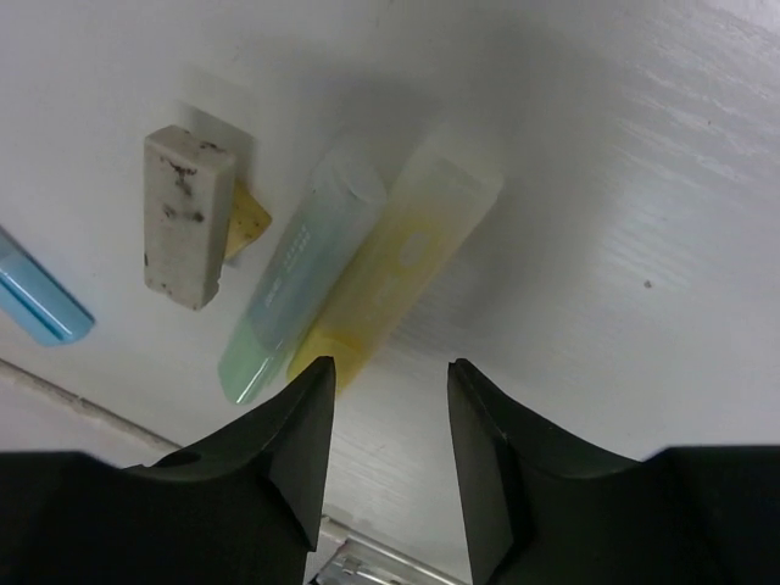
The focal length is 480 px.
Query: Teleop here, how wide is the beige speckled eraser near <188, 171> so I can set the jaws?
(A) 0.9 inches
(B) 1.4 inches
Result: A
Query: Report the depth value at the beige speckled eraser near <188, 171>.
(A) 7.2 inches
(B) 11.1 inches
(C) 4.7 inches
(D) 3.1 inches
Result: C
